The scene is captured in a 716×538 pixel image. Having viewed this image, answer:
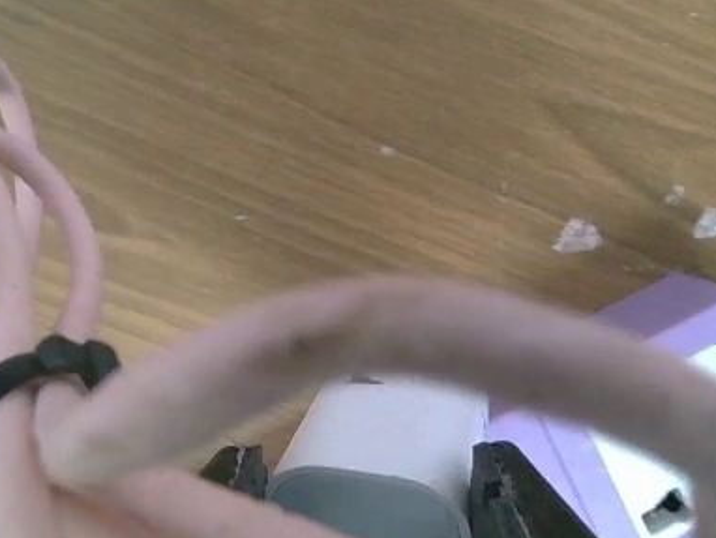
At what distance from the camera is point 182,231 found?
0.18 m

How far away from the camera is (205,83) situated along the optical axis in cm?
17.4

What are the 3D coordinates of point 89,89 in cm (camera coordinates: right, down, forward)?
(-6.4, -4.3, 17.3)

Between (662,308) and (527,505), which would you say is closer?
(527,505)

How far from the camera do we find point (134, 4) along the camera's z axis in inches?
6.75

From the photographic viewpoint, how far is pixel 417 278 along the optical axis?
0.18 meters

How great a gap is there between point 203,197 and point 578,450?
0.10 meters

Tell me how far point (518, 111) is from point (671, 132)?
0.04m

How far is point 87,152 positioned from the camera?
0.17m

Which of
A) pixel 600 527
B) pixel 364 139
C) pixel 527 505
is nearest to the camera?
pixel 527 505

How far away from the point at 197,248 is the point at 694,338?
0.372ft

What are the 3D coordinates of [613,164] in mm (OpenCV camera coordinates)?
(63, -26, 179)

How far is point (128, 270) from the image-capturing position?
17.8 centimetres

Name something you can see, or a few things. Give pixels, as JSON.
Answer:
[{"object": "white plug", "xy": [387, 433]}]

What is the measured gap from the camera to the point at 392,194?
0.584 ft

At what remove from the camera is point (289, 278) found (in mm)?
179

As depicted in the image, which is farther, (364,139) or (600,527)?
(364,139)

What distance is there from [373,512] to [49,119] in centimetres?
13.5
